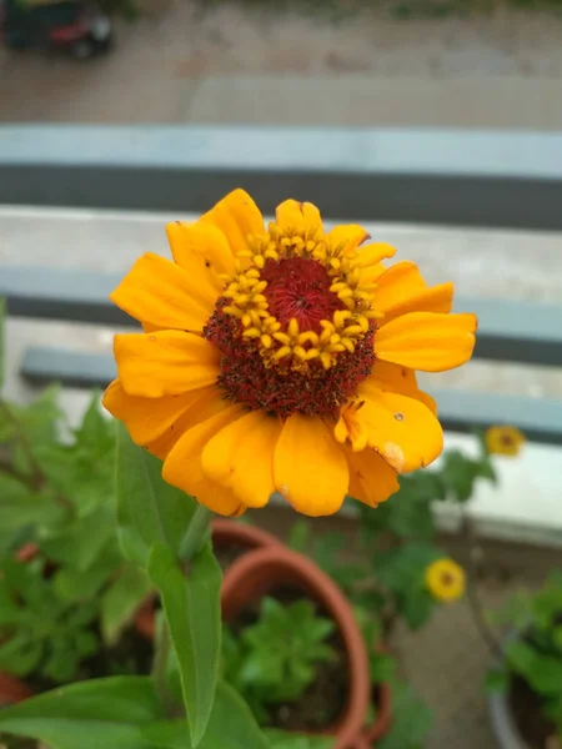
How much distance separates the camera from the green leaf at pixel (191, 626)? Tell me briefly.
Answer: The green leaf at pixel (191, 626) is at a depth of 7.8 in.
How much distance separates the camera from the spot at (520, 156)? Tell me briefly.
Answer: The spot at (520, 156) is at a depth of 10.7 in.
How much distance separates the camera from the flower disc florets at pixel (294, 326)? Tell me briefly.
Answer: The flower disc florets at pixel (294, 326) is at a depth of 7.0 in.
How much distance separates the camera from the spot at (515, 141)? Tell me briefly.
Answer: The spot at (515, 141) is at a depth of 10.8 in.
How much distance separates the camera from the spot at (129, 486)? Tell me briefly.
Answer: The spot at (129, 486) is at a depth of 8.5 in.
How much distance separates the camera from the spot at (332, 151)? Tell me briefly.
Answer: The spot at (332, 151) is at a depth of 11.1 in.
